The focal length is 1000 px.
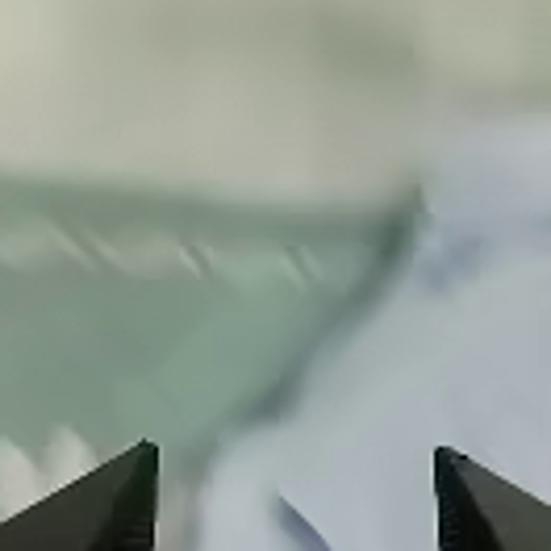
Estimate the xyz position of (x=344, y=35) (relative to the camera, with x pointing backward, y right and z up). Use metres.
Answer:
(-0.330, 0.022, 0.078)

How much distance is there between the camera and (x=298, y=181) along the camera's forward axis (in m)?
0.329

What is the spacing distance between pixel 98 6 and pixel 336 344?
0.130 meters

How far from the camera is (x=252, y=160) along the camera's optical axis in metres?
0.323

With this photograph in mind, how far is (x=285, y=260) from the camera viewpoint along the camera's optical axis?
0.329 metres

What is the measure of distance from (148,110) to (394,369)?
12.1 cm

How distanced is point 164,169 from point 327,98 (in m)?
0.060

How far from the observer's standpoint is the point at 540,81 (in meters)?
0.360

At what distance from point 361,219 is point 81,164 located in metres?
0.094

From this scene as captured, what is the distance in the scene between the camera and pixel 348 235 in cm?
33.7

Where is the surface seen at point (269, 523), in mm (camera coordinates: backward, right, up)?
(-332, -2, -83)

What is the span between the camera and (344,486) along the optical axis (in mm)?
342

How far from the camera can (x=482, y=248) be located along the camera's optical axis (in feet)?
1.169

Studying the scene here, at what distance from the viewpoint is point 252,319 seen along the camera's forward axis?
0.326m

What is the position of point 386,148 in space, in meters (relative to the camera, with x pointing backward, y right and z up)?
(-0.339, 0.037, 0.043)

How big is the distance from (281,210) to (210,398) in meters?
0.065

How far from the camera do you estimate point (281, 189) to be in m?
0.327

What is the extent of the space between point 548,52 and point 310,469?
0.559ft
